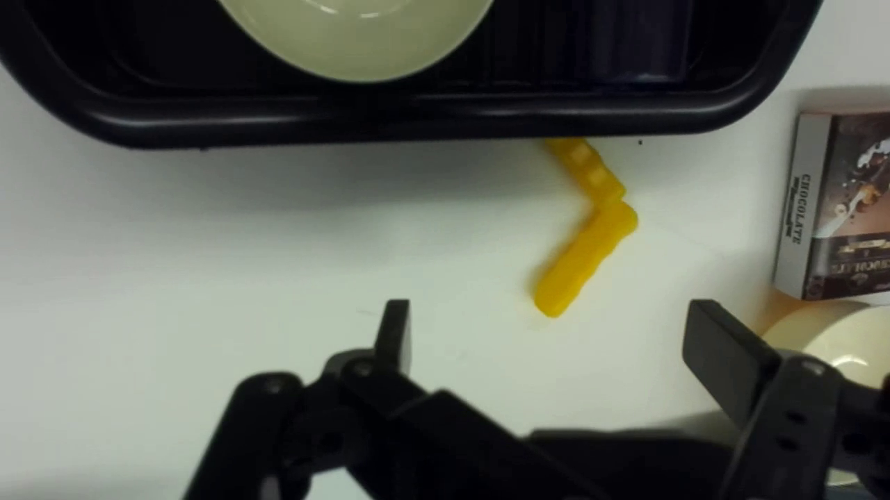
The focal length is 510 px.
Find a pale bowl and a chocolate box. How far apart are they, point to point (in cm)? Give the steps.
Pale bowl: pixel (361, 42), depth ≈ 15.1 cm
Chocolate box: pixel (849, 209), depth ≈ 19.5 cm
Gap across the image ≈ 18.5 cm
Depth gap = 19.5 − 15.1 = 4.4 cm
Straight-line distance = √(gap across the image² + depth gap²) = √(18.5² + 4.4²) = 19.0 cm
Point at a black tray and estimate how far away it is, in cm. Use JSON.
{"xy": [375, 125], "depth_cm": 15.1}
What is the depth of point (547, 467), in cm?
7.7
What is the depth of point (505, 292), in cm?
20.5
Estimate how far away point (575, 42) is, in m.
0.17
